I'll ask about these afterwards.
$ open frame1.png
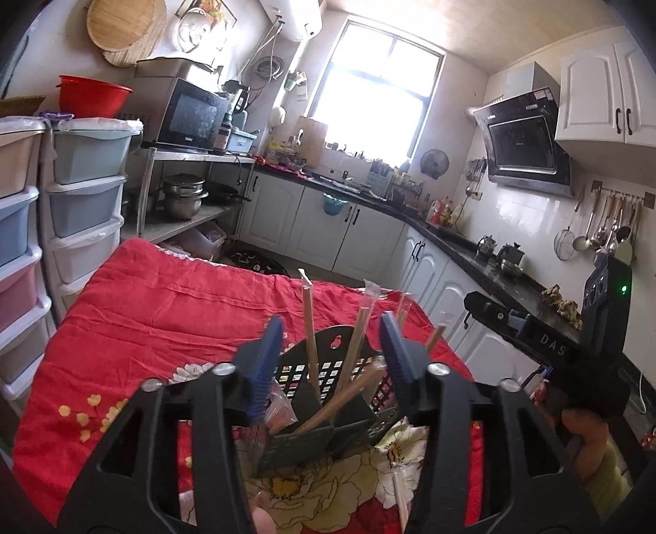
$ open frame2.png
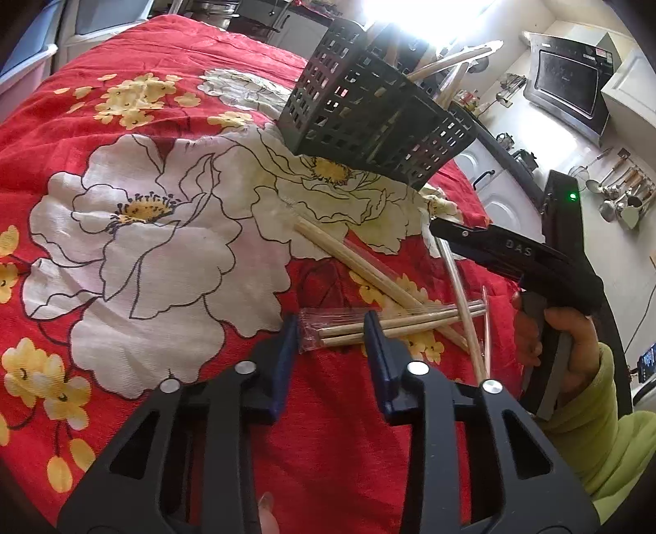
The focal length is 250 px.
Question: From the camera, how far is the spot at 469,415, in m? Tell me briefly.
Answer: Approximately 0.06m.

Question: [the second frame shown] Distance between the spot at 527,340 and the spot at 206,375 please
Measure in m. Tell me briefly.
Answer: Somewhere around 0.23m.

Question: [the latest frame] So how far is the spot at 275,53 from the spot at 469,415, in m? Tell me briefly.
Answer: approx 0.57m

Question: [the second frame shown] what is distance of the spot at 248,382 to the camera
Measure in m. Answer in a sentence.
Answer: It's roughly 0.07m from the lens.

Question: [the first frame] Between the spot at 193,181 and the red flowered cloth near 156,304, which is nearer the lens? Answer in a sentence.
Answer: The red flowered cloth near 156,304 is the nearer one.

